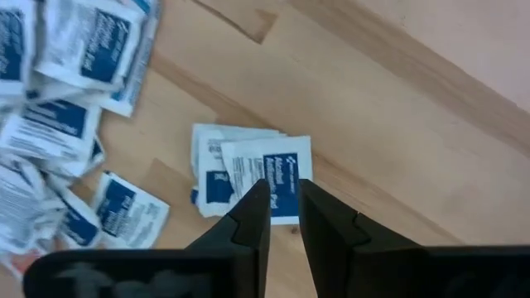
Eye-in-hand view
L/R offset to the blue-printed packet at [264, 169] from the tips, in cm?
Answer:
left 1 cm
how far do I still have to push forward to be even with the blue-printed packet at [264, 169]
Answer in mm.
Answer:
47 mm
